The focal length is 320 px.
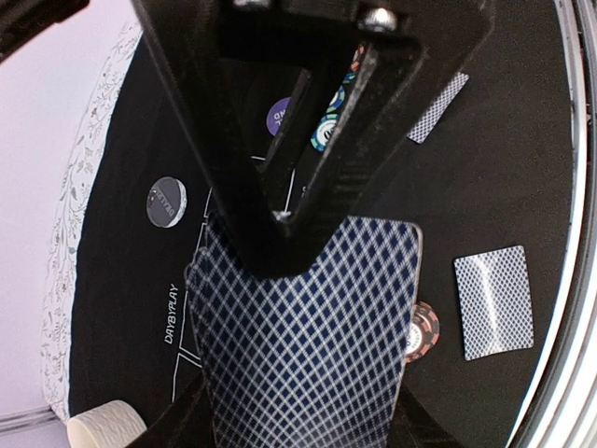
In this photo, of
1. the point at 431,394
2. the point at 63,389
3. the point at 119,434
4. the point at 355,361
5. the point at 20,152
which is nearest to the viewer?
the point at 355,361

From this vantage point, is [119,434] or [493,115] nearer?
[493,115]

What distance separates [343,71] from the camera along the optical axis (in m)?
0.104

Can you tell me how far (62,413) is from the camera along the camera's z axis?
1.403ft

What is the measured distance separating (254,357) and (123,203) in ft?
1.294

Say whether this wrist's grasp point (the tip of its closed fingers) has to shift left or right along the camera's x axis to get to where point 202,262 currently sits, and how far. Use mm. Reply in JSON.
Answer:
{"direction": "left", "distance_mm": 21}

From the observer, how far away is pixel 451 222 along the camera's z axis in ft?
0.794

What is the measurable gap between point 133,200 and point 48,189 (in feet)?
0.828

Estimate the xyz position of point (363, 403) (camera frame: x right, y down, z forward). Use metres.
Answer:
(0.016, 0.044, 0.067)

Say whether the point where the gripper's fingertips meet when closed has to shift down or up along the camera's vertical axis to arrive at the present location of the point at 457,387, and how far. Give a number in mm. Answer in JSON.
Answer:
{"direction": "down", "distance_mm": 89}

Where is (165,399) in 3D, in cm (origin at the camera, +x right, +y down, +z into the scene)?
(-16.1, 22.2, 32.8)

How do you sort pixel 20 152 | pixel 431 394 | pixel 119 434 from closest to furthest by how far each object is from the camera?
pixel 431 394
pixel 119 434
pixel 20 152

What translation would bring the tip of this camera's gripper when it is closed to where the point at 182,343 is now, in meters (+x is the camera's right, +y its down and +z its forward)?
(-0.128, 0.088, 0.233)

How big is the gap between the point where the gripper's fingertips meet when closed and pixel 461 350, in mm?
196

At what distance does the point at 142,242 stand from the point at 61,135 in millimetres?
311

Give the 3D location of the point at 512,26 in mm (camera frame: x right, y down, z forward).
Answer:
(222, -198, 231)

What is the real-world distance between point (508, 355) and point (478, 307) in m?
0.052

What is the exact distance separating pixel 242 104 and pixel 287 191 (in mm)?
119

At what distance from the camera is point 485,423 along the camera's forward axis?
0.661ft

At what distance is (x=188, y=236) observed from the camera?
33.9cm

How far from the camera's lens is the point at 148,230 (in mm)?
365

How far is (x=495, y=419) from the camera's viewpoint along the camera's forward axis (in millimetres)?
199

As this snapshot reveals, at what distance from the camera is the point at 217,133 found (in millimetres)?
52

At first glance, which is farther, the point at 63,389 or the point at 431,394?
the point at 63,389

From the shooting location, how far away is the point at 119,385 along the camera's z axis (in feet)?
1.186

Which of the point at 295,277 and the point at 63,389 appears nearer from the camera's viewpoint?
the point at 295,277

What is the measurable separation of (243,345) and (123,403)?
1.369 ft
